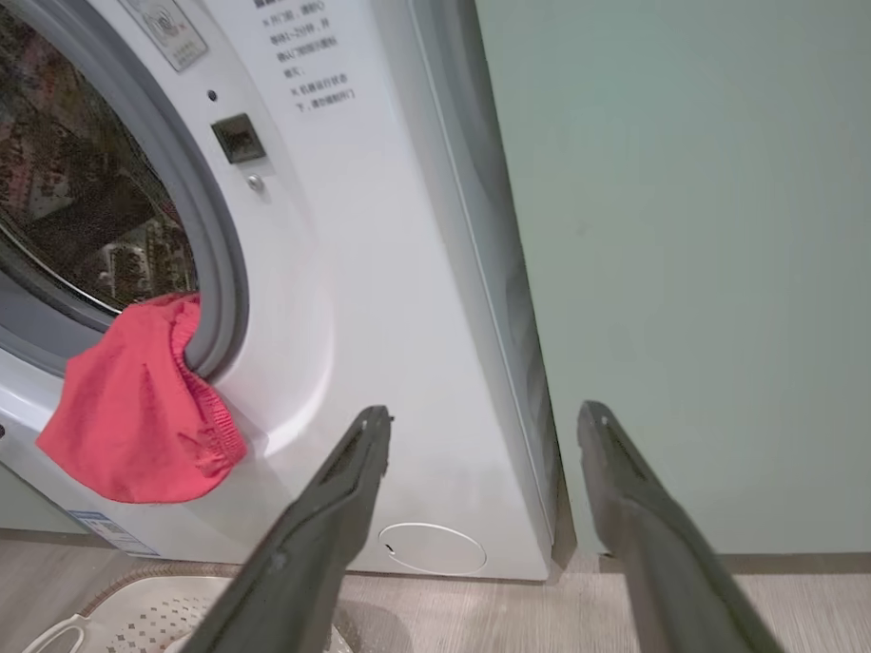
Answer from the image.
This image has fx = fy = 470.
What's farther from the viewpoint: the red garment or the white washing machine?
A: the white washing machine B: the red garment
B: the red garment

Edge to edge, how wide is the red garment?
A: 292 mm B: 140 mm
B: 140 mm

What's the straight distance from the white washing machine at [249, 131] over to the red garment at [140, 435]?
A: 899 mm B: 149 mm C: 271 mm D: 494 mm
C: 271 mm

